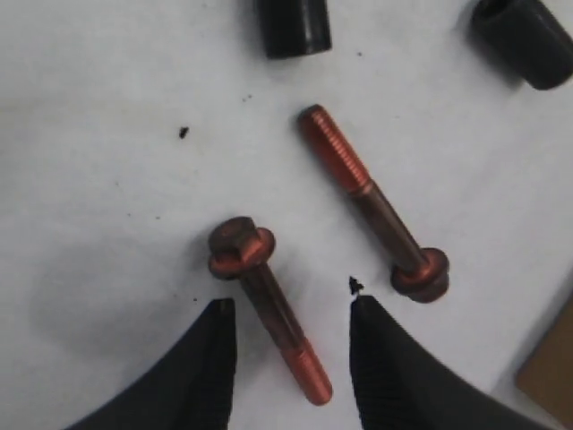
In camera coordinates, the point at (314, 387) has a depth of 15 cm.
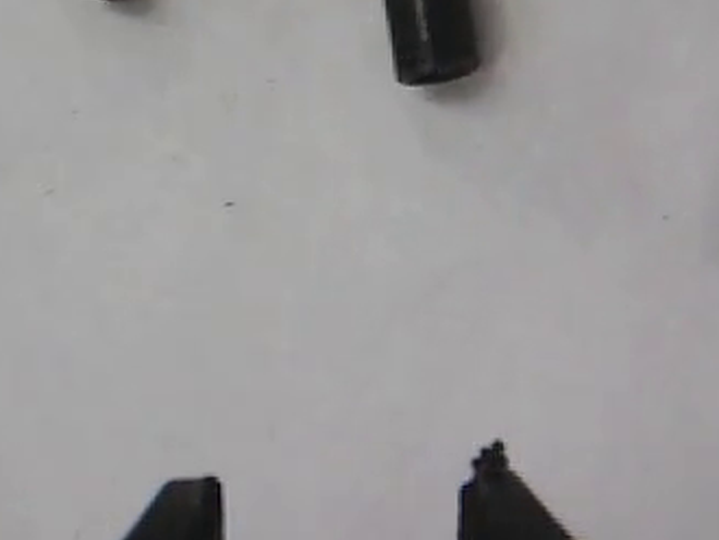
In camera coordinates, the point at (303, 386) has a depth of 25 cm.
